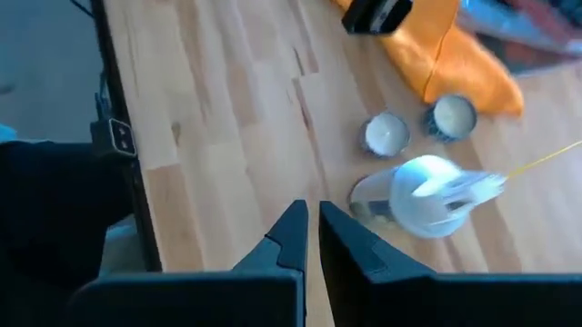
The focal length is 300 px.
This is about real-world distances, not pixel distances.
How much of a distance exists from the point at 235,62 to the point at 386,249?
0.403 meters

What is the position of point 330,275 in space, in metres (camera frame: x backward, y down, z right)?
(-0.083, 0.031, 0.011)

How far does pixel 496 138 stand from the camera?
0.406 m

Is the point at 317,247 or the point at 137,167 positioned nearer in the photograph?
the point at 317,247

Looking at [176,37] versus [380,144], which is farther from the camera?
[176,37]

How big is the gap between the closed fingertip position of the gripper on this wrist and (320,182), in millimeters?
290

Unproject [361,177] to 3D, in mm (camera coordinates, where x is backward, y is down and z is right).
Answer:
(-398, 19, 96)

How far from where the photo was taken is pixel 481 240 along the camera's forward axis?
386 mm

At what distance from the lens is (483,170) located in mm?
399

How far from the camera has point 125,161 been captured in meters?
0.377

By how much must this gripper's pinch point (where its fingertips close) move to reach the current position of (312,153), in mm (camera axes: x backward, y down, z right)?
(-294, -33, 19)

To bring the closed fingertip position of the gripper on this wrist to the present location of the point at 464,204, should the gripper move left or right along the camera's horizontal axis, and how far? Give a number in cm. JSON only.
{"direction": "right", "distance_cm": 14.0}

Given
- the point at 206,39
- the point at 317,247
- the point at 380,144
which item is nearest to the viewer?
the point at 317,247

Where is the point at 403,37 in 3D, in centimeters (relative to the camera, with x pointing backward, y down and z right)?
(-40.7, -17.5, 15.6)

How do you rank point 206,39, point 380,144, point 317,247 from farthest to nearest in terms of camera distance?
point 206,39 > point 380,144 > point 317,247

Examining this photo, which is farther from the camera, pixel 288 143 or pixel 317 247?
pixel 288 143

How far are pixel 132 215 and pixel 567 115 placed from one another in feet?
2.050

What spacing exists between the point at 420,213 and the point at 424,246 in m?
0.121

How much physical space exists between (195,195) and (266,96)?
0.167 metres

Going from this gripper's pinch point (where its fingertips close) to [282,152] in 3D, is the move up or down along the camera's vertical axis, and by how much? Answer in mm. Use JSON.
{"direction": "up", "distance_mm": 34}

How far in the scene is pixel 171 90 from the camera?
41.6 centimetres

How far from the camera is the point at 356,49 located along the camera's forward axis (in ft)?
1.395

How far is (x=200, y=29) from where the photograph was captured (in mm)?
430

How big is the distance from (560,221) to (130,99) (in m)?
0.610

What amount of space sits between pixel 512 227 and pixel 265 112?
1.203 feet

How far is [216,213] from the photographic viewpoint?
1.283 feet

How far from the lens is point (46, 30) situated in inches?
48.57
